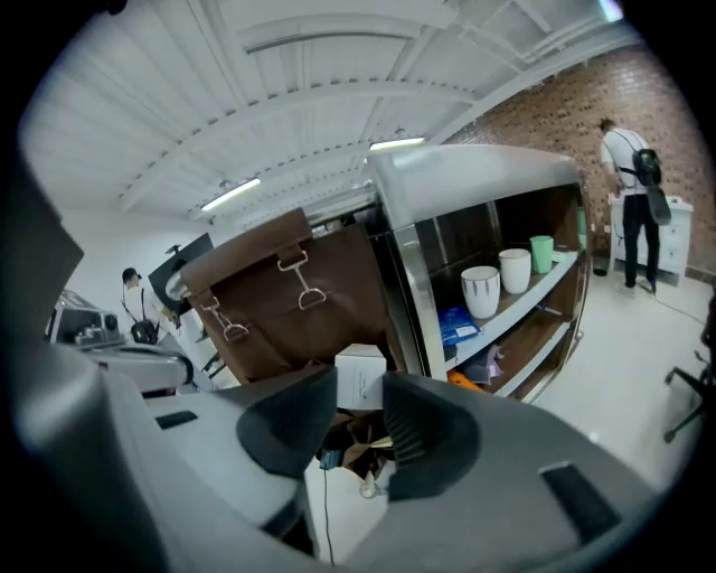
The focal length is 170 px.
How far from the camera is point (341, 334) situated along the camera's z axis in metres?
0.209

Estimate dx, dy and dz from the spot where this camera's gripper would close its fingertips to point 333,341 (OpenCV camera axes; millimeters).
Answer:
(-26, 22, 103)

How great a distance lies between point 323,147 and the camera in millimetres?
2696

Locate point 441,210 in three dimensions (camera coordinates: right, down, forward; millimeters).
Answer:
(90, -81, 167)

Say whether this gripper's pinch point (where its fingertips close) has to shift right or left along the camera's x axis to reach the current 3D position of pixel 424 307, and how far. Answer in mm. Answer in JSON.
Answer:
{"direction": "right", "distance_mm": 82}

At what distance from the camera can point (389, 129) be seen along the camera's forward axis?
8.569 feet

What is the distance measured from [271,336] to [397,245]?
181 millimetres

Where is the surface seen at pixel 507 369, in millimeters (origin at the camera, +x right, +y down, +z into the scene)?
(478, 279, 406)

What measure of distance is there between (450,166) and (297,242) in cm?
18.7

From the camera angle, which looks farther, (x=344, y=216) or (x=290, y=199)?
(x=290, y=199)

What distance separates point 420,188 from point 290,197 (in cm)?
519.0

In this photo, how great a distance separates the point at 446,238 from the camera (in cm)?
66.8

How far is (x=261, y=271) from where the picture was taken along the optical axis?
157 mm

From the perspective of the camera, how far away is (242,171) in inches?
93.00

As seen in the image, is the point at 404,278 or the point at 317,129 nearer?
the point at 404,278

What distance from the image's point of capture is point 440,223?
2.126 feet

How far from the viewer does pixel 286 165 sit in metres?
2.817

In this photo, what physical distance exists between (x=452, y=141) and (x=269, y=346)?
13.583ft

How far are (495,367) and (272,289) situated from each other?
0.654 metres

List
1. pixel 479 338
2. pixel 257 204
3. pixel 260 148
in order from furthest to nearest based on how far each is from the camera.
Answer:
pixel 257 204
pixel 260 148
pixel 479 338

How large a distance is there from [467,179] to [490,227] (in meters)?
0.738

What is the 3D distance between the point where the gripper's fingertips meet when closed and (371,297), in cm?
10.7

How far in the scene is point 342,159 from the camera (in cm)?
332.2

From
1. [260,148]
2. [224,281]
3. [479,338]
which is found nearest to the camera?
[224,281]

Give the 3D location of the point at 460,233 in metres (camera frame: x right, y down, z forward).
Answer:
(0.448, -0.225, 0.669)

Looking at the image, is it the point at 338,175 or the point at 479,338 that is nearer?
the point at 479,338

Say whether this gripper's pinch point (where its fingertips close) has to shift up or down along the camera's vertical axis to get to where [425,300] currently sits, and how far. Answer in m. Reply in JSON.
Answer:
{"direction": "up", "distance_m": 0.034}
